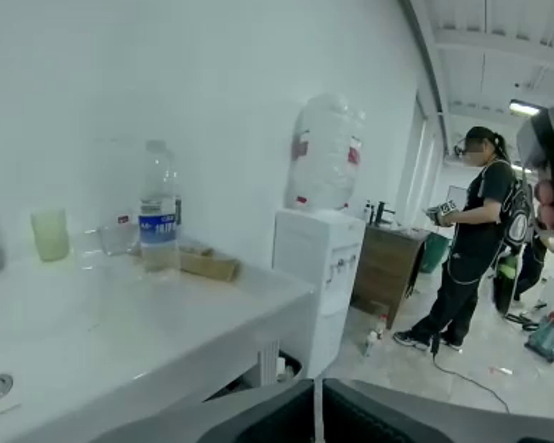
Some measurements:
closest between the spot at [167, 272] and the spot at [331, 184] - The spot at [167, 272]
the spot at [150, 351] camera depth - 16.4 cm
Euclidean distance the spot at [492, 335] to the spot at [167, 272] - 241.0 cm
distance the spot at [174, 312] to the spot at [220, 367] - 10.9 cm
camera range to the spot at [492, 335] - 115.9 cm
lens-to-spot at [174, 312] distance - 26.8 cm
